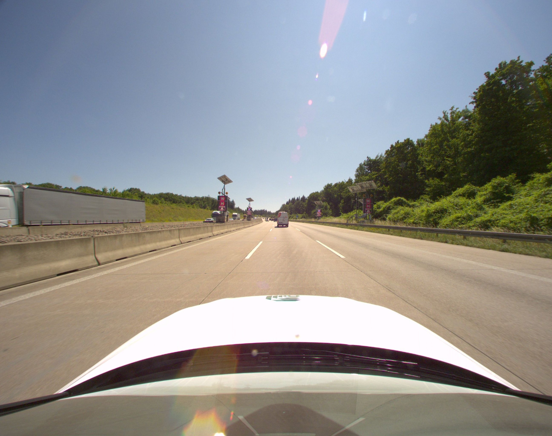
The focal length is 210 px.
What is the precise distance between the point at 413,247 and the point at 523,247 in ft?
12.0

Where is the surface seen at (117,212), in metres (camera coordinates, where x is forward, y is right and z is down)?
(23.87, -18.78, -0.44)

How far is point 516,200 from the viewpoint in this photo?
13712mm

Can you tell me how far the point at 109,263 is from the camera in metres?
7.56

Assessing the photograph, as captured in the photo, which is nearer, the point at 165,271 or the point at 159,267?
the point at 165,271

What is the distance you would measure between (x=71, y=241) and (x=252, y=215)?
54.1m

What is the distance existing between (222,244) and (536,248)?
47.3 ft

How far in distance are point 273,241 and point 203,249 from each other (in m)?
4.67

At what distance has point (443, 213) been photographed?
18.1 m

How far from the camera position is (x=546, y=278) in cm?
484

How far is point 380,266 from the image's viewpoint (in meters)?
6.38

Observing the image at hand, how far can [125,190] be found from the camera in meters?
51.2

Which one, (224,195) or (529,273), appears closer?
(529,273)

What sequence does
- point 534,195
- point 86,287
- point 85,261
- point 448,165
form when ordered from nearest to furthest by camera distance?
point 86,287 → point 85,261 → point 534,195 → point 448,165

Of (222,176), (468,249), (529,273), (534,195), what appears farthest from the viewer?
(222,176)

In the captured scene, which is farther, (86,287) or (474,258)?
(474,258)

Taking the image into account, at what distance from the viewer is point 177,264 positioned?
23.7 feet

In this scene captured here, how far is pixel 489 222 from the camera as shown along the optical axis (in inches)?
529

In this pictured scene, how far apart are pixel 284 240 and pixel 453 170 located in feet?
115

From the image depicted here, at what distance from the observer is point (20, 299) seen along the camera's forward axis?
4172 millimetres

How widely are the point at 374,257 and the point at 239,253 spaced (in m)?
5.67

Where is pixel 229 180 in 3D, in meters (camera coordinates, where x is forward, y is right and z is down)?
(28.93, -7.13, -5.00)

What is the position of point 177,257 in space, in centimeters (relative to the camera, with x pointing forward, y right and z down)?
(855, -423, 167)
